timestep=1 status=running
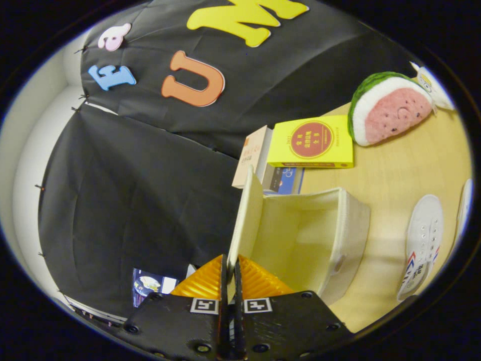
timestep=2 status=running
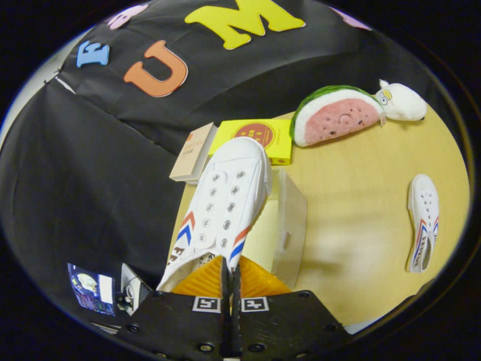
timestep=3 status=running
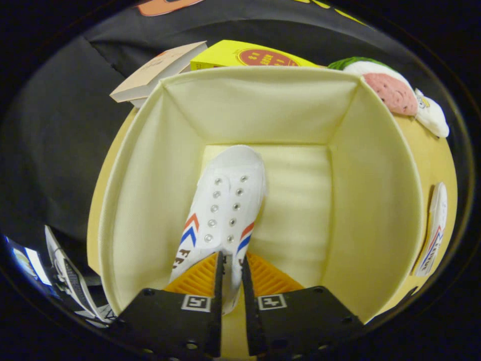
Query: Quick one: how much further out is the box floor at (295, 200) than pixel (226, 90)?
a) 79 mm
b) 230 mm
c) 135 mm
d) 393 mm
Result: a)
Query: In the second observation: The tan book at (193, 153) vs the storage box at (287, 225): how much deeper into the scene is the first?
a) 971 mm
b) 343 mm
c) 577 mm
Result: b)
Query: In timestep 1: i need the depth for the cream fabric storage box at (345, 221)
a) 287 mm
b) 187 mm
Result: b)
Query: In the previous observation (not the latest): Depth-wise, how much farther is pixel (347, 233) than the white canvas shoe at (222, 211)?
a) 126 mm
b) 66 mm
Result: a)
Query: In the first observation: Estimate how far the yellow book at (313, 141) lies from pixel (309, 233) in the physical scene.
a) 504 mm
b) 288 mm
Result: b)
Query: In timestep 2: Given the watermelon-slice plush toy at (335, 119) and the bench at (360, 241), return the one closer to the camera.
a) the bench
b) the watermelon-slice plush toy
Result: a)
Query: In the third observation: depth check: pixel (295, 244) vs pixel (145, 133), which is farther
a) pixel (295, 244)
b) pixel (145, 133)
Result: a)
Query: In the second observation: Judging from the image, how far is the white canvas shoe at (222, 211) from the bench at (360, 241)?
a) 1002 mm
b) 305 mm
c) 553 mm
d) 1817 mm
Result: b)
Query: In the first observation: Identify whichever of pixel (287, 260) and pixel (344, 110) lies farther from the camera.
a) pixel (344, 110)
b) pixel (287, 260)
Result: a)
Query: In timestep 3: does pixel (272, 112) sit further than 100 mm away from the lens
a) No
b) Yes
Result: b)
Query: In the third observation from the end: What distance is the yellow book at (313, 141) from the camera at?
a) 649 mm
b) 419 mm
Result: b)
